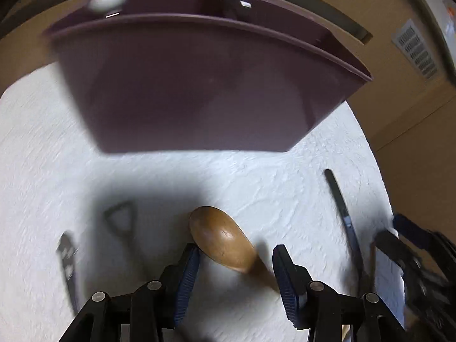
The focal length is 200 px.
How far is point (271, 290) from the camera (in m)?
0.13
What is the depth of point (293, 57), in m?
0.06
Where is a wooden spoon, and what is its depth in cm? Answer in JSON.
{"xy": [217, 234], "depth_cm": 10.7}
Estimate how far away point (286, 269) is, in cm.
8.8
